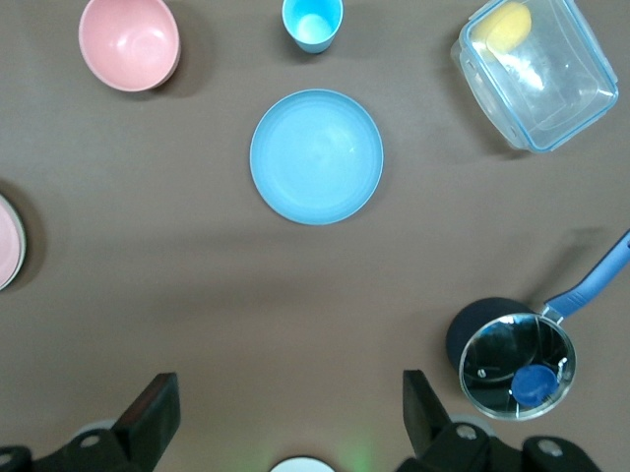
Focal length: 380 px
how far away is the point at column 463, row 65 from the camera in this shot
517mm
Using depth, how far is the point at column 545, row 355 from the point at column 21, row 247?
840mm
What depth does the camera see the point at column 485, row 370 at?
583mm
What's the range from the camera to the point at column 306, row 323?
638mm
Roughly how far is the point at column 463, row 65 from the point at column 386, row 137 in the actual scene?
141mm
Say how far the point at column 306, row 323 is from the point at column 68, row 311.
406mm
